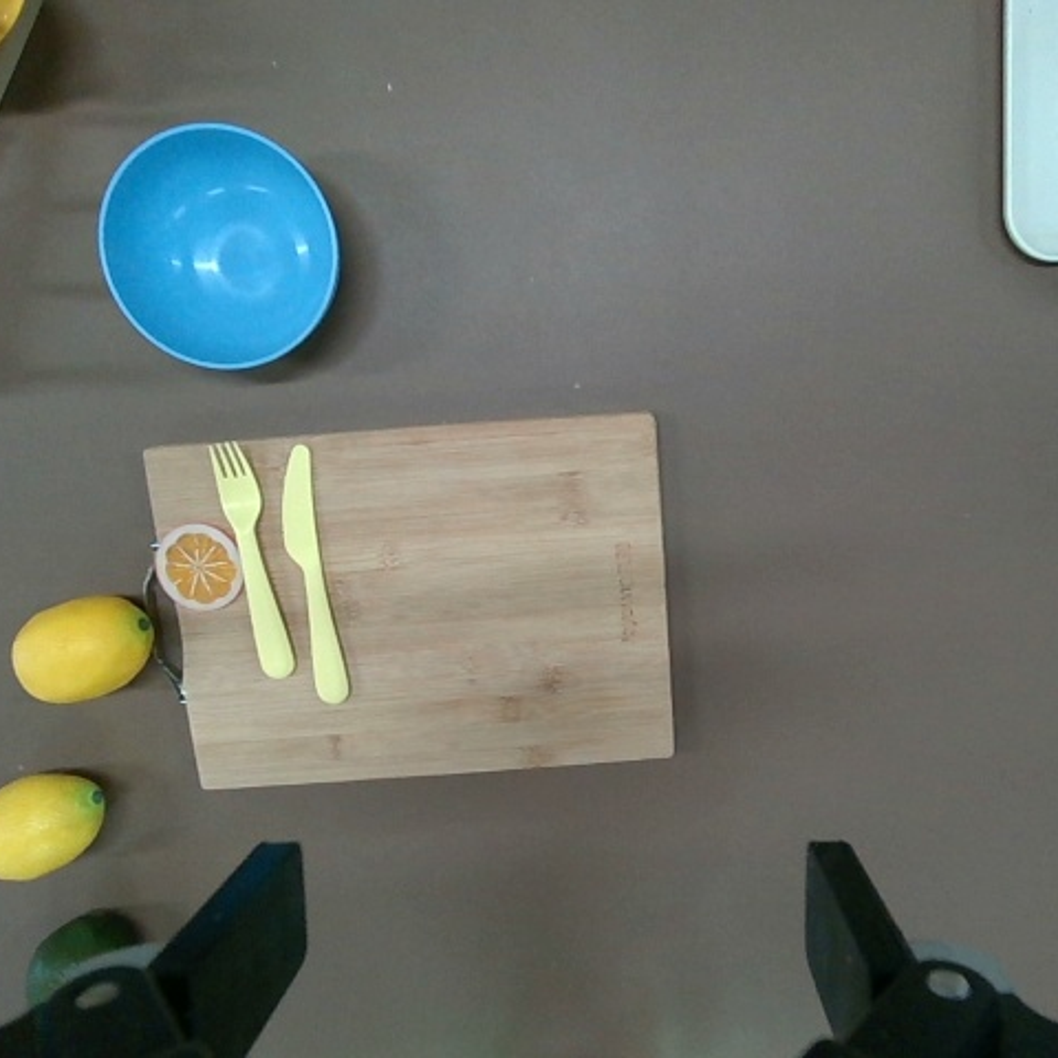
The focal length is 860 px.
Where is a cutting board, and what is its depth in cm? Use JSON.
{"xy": [494, 549], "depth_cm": 56.1}
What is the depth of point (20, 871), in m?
0.55
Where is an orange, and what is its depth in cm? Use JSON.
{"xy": [195, 563], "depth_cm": 55.4}
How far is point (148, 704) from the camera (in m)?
0.59
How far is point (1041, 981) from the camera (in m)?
0.65
